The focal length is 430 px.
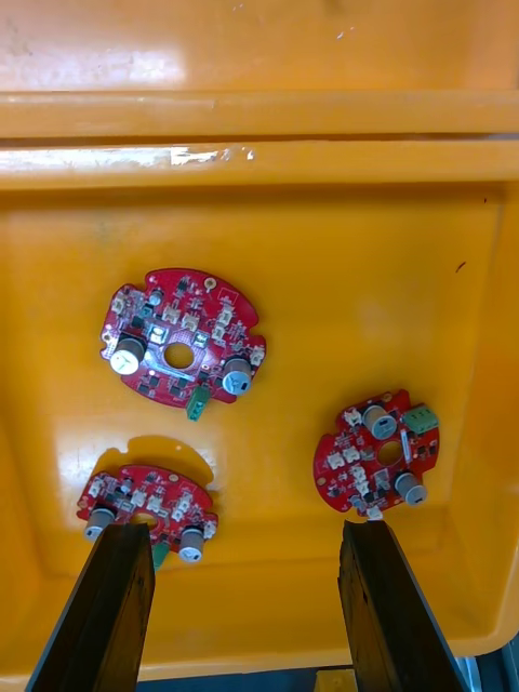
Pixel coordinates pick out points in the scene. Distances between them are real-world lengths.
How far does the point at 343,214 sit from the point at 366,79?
0.066 meters

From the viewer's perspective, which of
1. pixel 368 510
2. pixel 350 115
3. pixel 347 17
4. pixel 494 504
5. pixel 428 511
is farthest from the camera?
pixel 428 511

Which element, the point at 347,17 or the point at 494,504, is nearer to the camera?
the point at 347,17

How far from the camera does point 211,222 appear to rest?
0.229m

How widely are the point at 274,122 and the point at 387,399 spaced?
181 millimetres

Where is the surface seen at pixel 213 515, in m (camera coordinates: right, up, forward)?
(-0.024, -0.121, 0.286)

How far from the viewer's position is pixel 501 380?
0.819ft

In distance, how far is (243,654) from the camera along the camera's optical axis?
10.44 inches

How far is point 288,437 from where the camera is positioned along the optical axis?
0.923 feet

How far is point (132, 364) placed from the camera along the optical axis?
0.231 metres

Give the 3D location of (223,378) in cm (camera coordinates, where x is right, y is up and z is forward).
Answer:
(-1.5, -2.6, 25.5)

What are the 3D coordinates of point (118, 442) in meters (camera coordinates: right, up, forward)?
(-0.085, -0.070, 0.276)

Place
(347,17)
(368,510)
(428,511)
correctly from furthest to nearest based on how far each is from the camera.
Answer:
(428,511) → (368,510) → (347,17)

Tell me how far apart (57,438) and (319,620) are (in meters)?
0.213

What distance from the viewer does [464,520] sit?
0.295 metres

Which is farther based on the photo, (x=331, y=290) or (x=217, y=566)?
(x=217, y=566)

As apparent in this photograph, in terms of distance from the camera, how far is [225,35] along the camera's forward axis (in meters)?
0.201

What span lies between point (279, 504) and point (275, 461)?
0.038 metres

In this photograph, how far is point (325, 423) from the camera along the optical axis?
279 mm

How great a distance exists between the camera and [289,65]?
0.207 m

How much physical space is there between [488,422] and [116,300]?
23.4 cm

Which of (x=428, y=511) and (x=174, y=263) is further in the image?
(x=428, y=511)

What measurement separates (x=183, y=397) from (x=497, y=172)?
0.648 ft
